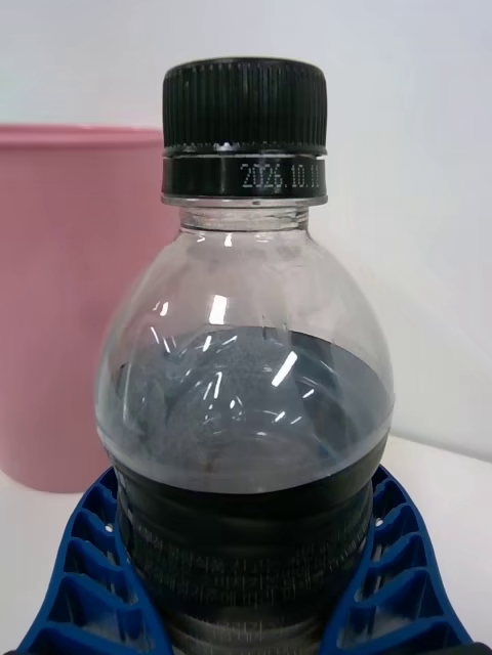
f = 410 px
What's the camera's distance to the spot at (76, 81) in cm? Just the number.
30.8
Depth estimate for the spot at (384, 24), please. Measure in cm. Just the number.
22.6
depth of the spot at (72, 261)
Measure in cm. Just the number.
20.0
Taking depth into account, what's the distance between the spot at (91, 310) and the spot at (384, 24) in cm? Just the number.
23.1
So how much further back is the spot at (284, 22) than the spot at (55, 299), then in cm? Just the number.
3.7
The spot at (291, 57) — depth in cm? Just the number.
25.0
